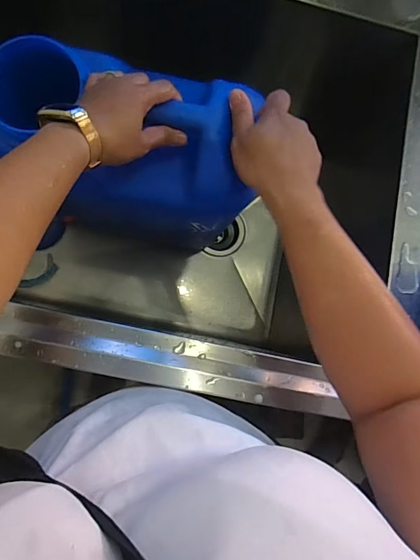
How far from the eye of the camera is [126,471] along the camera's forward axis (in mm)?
279

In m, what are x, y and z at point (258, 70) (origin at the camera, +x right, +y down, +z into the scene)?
(0.106, -0.468, 0.861)

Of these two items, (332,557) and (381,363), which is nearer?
(332,557)

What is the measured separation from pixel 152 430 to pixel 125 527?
0.300 feet

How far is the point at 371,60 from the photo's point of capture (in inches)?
30.23

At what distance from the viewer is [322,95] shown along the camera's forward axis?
853 mm

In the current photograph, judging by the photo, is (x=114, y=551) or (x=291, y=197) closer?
(x=114, y=551)

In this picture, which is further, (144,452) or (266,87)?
(266,87)

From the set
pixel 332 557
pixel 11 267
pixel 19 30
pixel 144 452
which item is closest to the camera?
pixel 332 557

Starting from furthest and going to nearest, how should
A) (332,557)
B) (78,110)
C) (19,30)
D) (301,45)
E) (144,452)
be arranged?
(301,45), (19,30), (78,110), (144,452), (332,557)

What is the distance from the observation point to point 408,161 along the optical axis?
52.2 centimetres

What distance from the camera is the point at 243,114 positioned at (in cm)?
40.0

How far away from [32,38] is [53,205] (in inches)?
8.18

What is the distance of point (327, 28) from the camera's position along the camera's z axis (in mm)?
778

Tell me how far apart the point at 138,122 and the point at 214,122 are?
8.7 cm

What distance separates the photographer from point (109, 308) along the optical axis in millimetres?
796

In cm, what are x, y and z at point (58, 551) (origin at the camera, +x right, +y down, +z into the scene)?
(-6.6, 11.7, 17.1)

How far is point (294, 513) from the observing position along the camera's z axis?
195 millimetres

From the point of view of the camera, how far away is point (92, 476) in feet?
0.890

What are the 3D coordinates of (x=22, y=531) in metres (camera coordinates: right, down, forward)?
(-0.080, 0.106, 0.166)

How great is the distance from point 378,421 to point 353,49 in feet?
2.447

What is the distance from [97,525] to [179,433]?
0.119 metres

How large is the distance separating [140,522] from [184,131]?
351 mm
